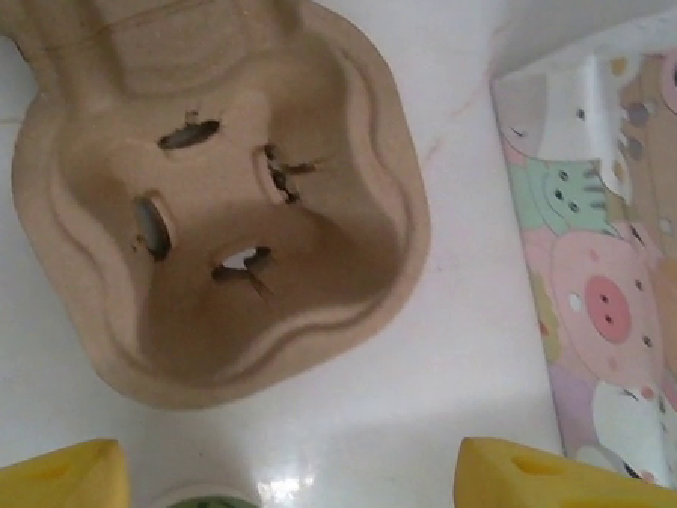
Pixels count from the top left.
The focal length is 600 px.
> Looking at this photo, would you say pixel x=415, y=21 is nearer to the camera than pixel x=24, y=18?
No
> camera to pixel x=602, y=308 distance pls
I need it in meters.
0.244 metres
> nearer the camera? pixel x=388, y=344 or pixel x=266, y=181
Pixel x=266, y=181
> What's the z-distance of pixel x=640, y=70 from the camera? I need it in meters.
0.190 metres
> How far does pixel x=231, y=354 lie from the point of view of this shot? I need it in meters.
0.170 metres
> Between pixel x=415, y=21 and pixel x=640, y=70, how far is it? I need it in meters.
0.086 metres
